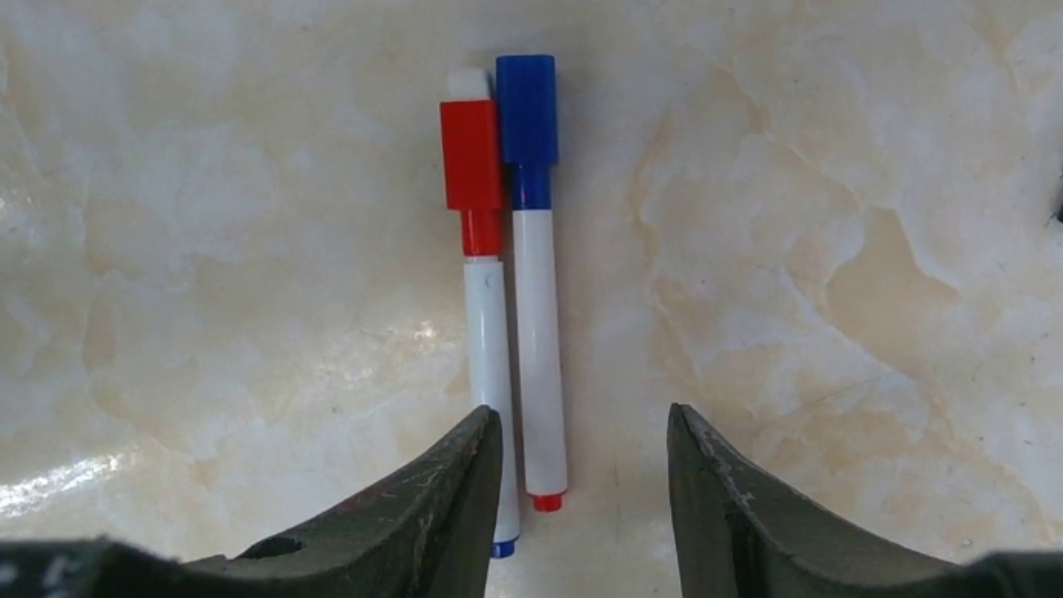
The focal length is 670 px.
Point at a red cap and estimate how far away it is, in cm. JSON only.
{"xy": [470, 156], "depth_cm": 14.3}
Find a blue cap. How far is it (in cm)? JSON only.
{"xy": [527, 109], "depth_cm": 14.1}
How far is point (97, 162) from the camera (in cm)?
15.3
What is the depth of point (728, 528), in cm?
8.3
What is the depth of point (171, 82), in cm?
15.2
